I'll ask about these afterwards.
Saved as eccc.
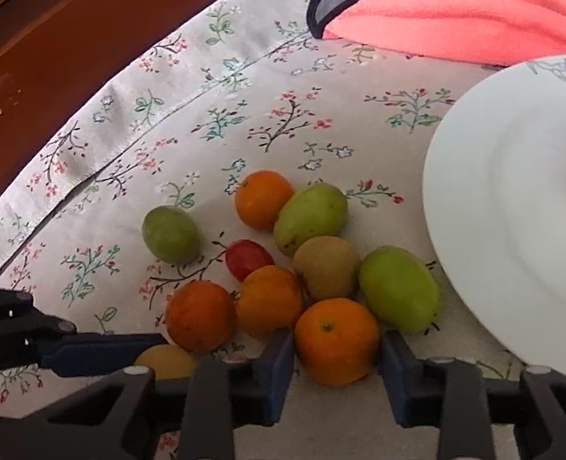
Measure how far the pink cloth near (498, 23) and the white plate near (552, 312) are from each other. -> About 19.5 cm.
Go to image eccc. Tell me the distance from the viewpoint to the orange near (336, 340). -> The depth is 13.8 cm.
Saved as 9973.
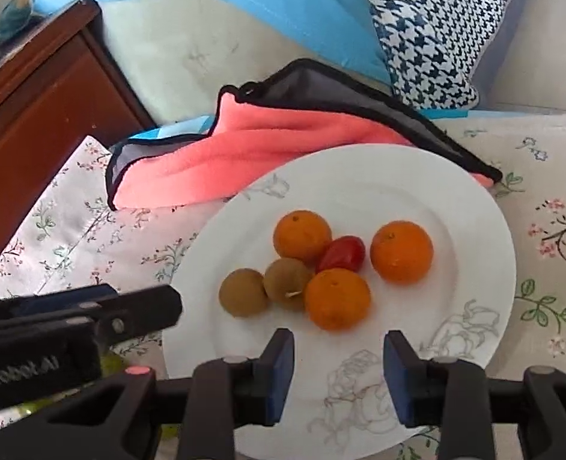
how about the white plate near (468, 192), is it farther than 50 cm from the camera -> no
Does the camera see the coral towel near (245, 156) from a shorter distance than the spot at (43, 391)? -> no
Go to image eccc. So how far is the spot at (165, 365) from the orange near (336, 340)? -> Looks like 7.5 cm.
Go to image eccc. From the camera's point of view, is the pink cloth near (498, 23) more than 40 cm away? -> no
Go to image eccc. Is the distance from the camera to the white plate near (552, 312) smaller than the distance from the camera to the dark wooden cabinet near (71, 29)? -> yes
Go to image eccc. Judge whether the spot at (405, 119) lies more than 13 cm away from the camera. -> yes
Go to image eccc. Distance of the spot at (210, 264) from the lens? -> I'd say 22.4 cm.
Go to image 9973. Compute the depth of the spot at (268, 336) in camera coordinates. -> 24.0 cm or so.
